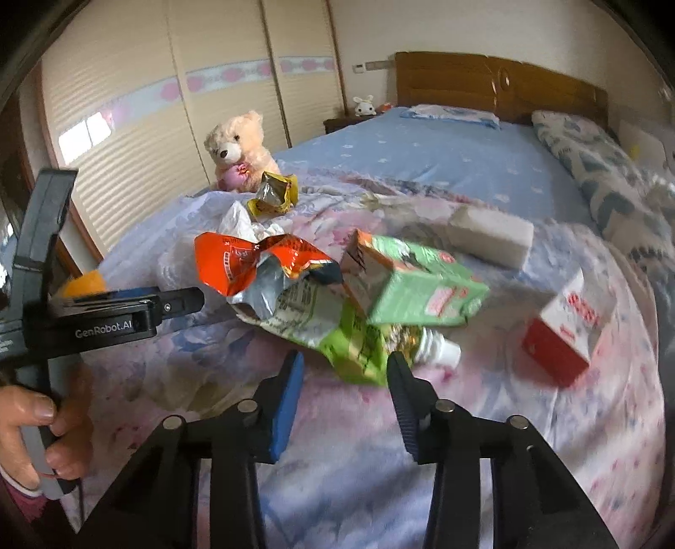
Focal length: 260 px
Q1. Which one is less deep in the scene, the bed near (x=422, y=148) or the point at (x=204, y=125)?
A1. bed near (x=422, y=148)

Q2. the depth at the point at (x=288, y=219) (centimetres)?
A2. 31.9

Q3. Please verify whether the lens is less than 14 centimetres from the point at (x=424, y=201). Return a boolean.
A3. False

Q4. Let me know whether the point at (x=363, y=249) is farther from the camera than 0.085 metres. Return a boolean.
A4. True

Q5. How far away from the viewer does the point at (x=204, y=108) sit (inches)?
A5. 42.3

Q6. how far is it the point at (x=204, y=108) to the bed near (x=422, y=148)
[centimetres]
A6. 124.9

